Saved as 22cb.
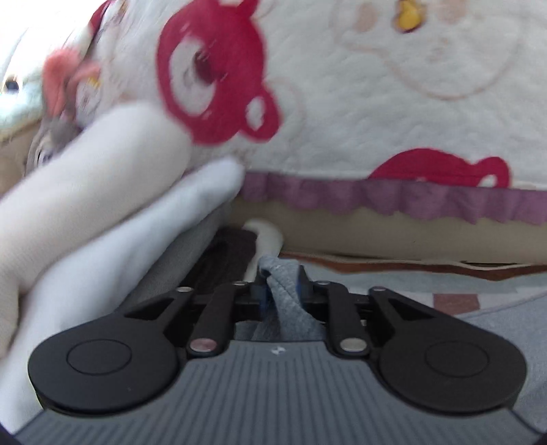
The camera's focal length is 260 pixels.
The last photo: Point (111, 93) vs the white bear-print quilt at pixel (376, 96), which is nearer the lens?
the white bear-print quilt at pixel (376, 96)
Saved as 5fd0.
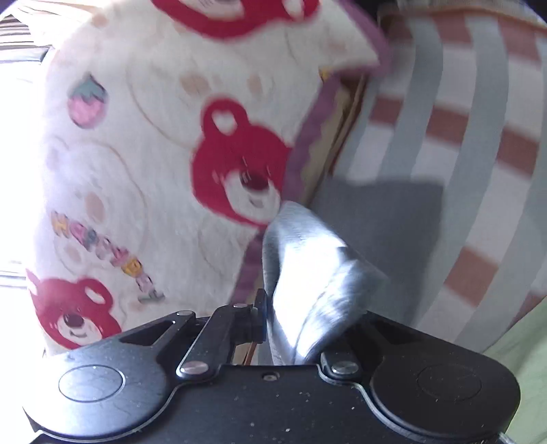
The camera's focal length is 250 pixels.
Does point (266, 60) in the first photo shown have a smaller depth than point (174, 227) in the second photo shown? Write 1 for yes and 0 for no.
1
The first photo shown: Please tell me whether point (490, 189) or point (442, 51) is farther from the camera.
point (490, 189)
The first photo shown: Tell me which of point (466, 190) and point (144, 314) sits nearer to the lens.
point (144, 314)
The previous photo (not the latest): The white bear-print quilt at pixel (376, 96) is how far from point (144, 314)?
11 inches
